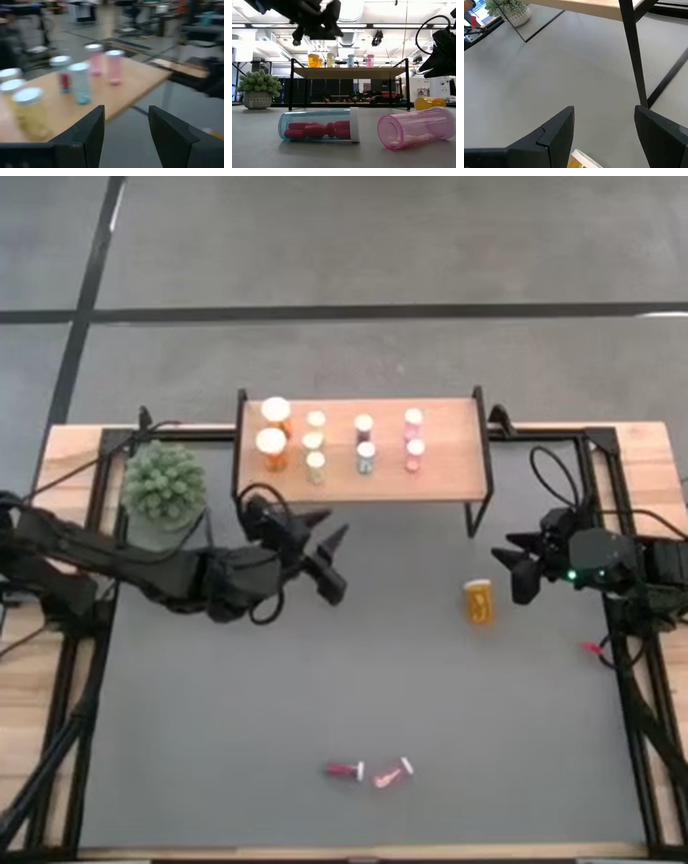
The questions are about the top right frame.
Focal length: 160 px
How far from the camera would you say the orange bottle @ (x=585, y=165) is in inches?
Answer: approximately 6.8 inches
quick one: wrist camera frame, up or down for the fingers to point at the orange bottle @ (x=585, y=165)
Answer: down
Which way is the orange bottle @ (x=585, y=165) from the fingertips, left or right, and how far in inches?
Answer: left: 0.7 inches
